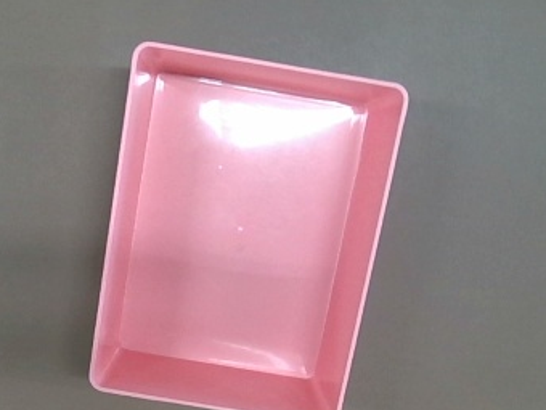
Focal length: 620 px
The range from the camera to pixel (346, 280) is 0.630 metres.
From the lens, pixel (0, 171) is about 0.631 metres away.
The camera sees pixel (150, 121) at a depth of 0.639 metres.
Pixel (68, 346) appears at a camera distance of 0.652 metres.
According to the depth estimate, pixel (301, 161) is 0.655 metres from the camera.
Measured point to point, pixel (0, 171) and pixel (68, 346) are 0.201 metres apart.
